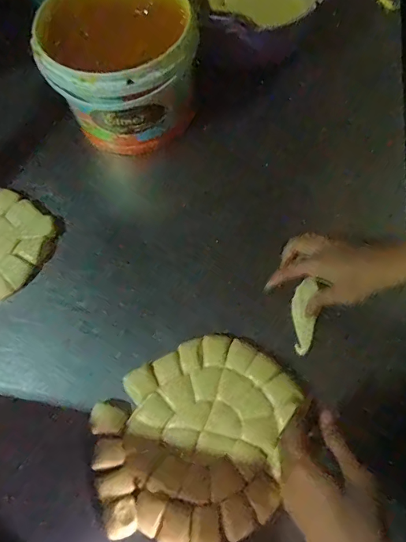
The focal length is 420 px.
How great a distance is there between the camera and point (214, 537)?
0.46m

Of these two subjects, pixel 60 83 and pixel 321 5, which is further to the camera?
pixel 321 5

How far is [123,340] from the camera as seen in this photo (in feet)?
1.88

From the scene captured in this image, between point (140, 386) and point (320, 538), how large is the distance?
261 millimetres

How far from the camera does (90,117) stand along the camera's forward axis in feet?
2.04

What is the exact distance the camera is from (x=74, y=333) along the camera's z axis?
58.0cm

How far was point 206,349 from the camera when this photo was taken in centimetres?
53.7

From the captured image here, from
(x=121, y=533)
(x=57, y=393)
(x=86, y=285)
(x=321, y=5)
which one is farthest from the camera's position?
(x=321, y=5)

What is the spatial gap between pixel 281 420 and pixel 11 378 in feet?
1.12

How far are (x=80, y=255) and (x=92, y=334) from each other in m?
0.12

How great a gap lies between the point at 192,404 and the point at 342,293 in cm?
21.8

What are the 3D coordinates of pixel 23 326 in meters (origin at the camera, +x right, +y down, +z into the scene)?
(-0.243, 0.075, 0.583)

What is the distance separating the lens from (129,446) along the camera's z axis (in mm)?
493

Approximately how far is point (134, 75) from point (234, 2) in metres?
0.42

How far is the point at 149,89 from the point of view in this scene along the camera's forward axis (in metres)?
0.56

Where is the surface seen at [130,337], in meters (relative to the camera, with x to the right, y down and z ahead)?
(-0.097, 0.088, 0.574)

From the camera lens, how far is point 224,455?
0.48 meters

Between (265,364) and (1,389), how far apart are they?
333 millimetres

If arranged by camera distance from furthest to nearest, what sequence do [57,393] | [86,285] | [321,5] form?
[321,5] > [86,285] > [57,393]

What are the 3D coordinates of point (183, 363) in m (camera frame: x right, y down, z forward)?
(-0.024, 0.115, 0.534)

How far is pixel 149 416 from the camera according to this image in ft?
1.66

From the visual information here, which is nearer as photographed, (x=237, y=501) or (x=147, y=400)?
(x=237, y=501)

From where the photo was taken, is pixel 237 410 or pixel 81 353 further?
pixel 81 353
